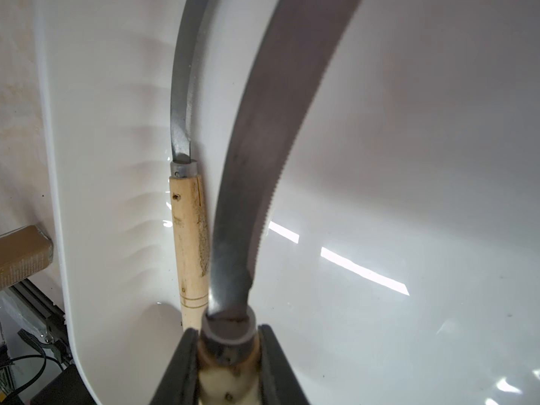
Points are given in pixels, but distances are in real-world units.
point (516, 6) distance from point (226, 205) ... 0.113 meters
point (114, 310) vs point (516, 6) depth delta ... 0.080 meters
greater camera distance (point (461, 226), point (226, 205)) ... point (461, 226)
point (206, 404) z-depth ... 0.061 meters
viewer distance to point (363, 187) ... 0.128 meters
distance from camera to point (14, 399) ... 0.246 meters
